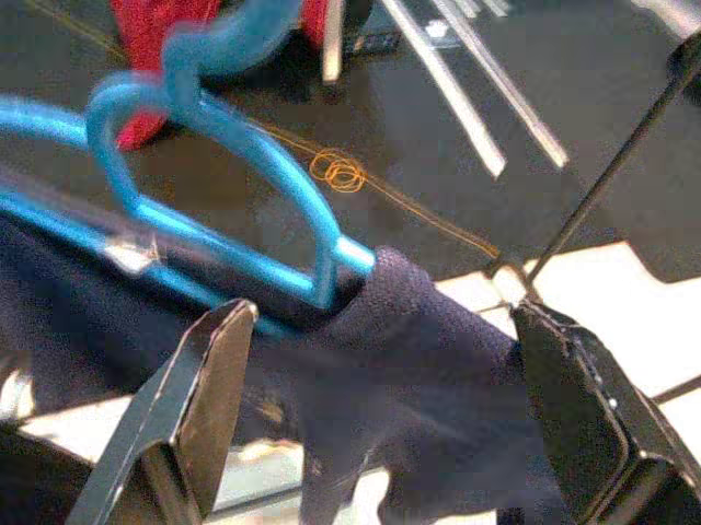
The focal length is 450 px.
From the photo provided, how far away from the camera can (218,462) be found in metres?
0.084

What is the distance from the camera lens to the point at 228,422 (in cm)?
9.1

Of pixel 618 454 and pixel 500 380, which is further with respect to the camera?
pixel 500 380

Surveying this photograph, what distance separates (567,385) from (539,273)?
3.389 feet

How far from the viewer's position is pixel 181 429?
68 millimetres

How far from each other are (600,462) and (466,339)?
4.9 centimetres

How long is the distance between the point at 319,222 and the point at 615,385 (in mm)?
74

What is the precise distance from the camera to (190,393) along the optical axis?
2.89 inches

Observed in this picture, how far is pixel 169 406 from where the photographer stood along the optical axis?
0.232 feet

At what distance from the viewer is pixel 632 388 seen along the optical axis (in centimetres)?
7.5

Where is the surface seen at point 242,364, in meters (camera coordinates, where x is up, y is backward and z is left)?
(-0.023, -0.101, 0.025)

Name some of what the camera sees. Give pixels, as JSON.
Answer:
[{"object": "garment", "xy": [416, 361]}]

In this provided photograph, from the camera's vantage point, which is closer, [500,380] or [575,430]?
[575,430]

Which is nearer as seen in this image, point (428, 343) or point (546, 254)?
point (428, 343)

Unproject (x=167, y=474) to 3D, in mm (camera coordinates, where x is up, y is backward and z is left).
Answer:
(-33, -68, 29)

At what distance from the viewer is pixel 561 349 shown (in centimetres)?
8.7

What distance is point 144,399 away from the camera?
0.072 metres

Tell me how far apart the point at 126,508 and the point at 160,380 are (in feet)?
0.064
